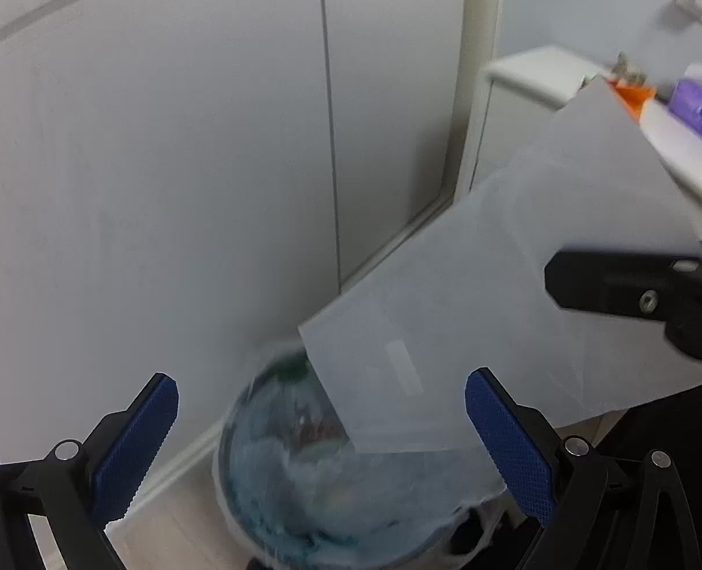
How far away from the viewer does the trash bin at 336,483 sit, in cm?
29.0 cm

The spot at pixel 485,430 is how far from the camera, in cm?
9.4 cm

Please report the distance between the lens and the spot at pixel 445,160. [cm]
73.6 cm

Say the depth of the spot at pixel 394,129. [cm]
50.5 cm

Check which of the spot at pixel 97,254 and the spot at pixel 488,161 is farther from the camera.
the spot at pixel 488,161

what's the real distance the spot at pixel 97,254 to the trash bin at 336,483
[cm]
28.4 cm

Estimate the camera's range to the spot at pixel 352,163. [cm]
46.0 cm

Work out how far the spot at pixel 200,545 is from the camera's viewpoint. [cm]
46.0 cm

